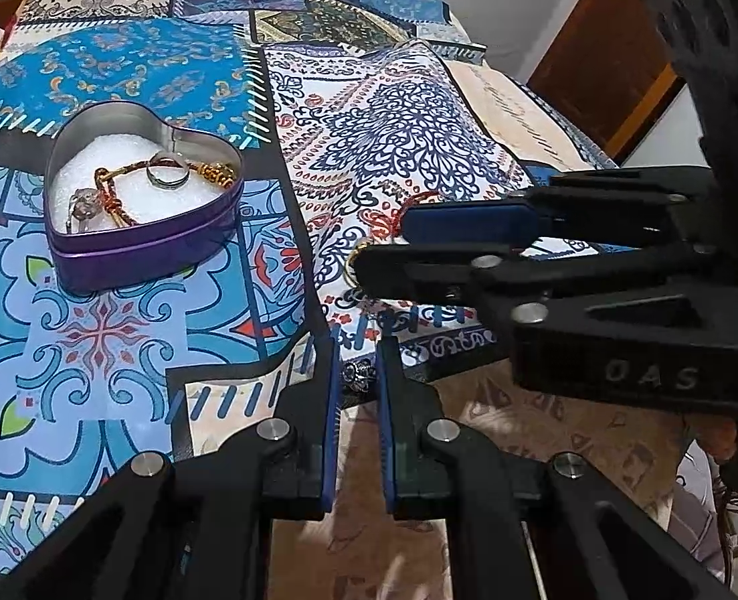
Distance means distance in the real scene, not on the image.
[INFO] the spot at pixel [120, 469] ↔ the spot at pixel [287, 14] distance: 0.50 meters.
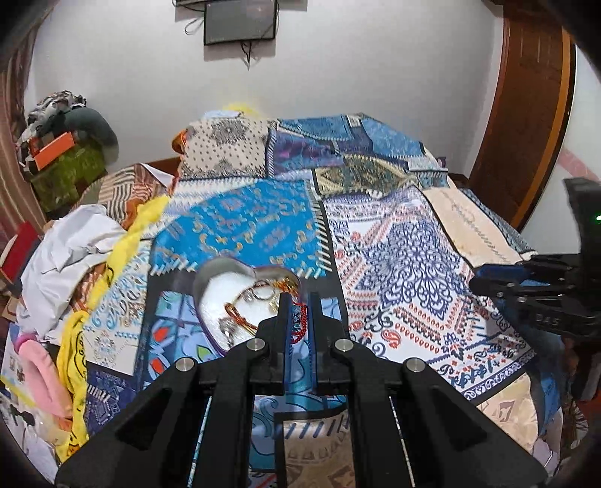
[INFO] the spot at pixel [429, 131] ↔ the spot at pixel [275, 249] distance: 1.86 meters.
